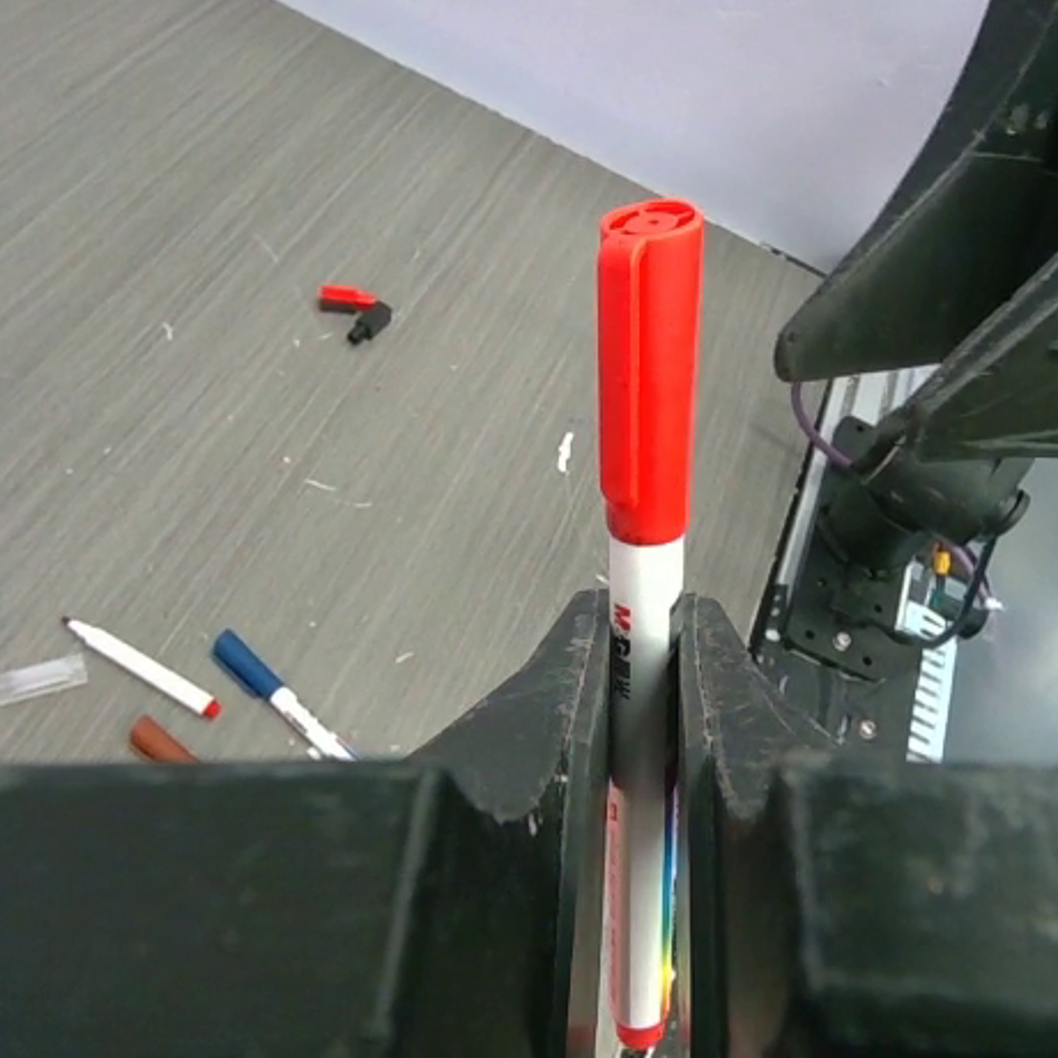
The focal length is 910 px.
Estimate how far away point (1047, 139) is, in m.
0.22
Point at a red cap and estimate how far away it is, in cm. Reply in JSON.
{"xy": [652, 251], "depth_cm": 10.0}
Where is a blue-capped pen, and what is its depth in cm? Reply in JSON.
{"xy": [247, 668], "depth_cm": 44.2}
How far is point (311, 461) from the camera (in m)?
0.52
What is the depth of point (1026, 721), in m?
0.58
